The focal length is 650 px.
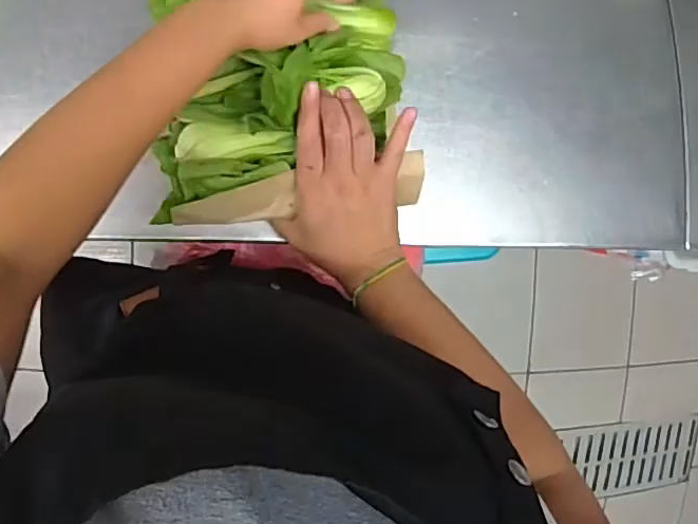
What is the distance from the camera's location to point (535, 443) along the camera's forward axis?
413mm

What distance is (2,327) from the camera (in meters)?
0.292

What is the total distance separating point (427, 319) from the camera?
47.8cm

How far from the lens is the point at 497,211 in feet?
2.012

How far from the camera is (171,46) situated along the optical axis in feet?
1.240

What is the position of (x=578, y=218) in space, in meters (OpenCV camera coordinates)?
(0.237, -0.041, 0.633)

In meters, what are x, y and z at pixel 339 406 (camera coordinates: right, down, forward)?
(-0.002, 0.058, 0.260)

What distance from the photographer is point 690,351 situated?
159.0 centimetres

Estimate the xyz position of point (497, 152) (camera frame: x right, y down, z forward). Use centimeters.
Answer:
(14.7, -10.1, 61.2)

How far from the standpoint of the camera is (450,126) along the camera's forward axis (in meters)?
0.602

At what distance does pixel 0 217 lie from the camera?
300mm

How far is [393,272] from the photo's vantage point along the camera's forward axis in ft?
1.629
